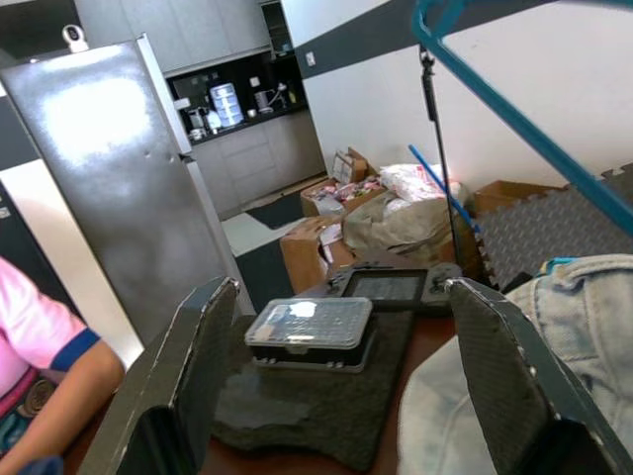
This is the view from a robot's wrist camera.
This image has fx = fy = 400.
Prompt: What's the z-distance of pixel (84, 388) from the camera, in inches? Roughly is fine.
Response: Looks like 22 in.

Prompt: What's the z-distance of pixel (493, 341) from the camera, in inches? Roughly is fine.
Response: Looks like 3 in.

Prompt: What's the z-distance of pixel (484, 316) from the camera, in inches? Roughly is fine.
Response: Looks like 4 in.

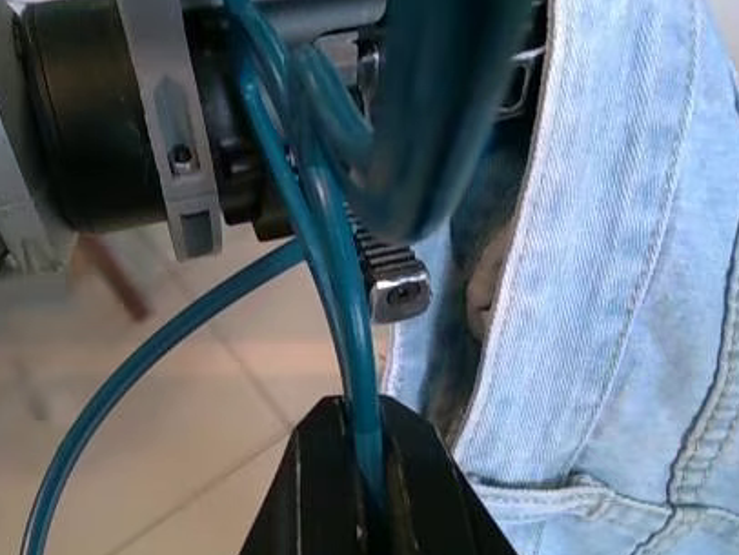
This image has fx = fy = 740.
Prompt: What's the z-distance of pixel (50, 15) from the camera, in inches? Roughly is fine.
Response: Looks like 6 in.

Prompt: What's the z-distance of pixel (68, 184) from the camera, in inches? Roughly is fine.
Response: Looks like 6 in.

Prompt: What's the z-distance of pixel (357, 384) from the camera, in inches? Roughly is fine.
Response: Looks like 3 in.

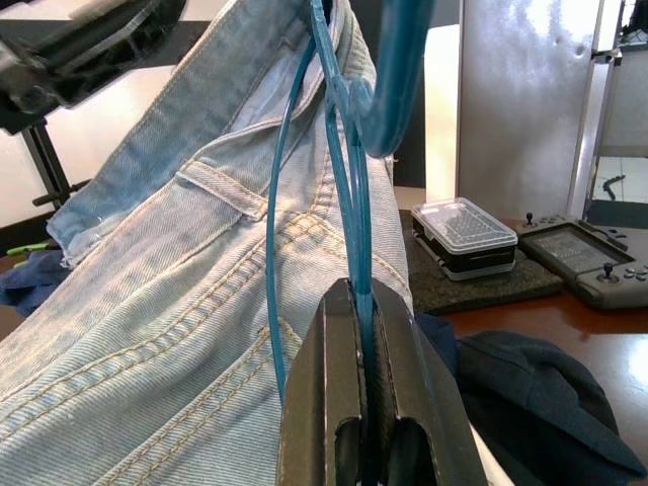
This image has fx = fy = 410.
Prompt: What's the z-distance of the dark brown wooden table at (567, 324) from the camera, in inches? Roughly is fine.
Response: Looks like 16 in.

Prompt: What's the z-distance of pixel (619, 282) from the camera, in inches? Roughly is fine.
Response: Looks like 16 in.

Prompt: What's the z-distance of pixel (296, 234) from the camera, in inches? Roughly is fine.
Response: Looks like 6 in.

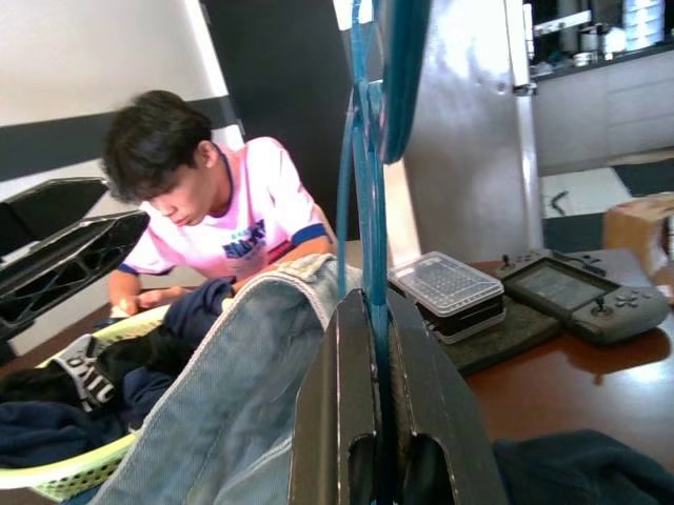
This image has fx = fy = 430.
Prompt: What's the z-distance of pixel (581, 345) from the camera, in inches? Roughly is fine.
Response: Looks like 17 in.

Prompt: What's the z-distance of pixel (344, 302) from the camera, in inches? Roughly is fine.
Response: Looks like 4 in.

Prompt: What's the z-distance of pixel (317, 376) from the camera, in inches? Roughly is fine.
Response: Looks like 3 in.

